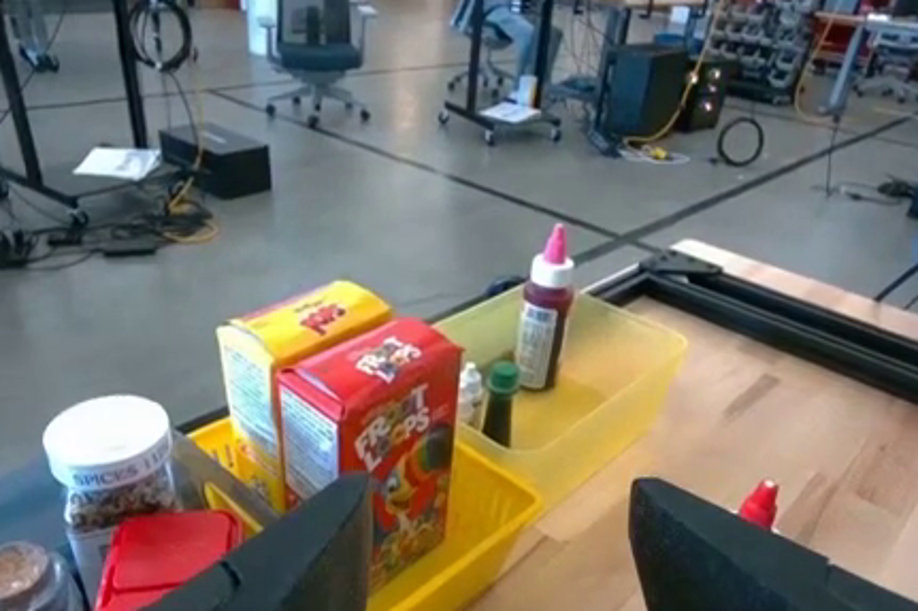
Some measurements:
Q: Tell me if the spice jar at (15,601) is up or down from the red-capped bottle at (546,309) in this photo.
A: down
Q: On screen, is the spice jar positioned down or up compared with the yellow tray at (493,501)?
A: down
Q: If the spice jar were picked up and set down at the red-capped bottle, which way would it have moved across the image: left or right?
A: right
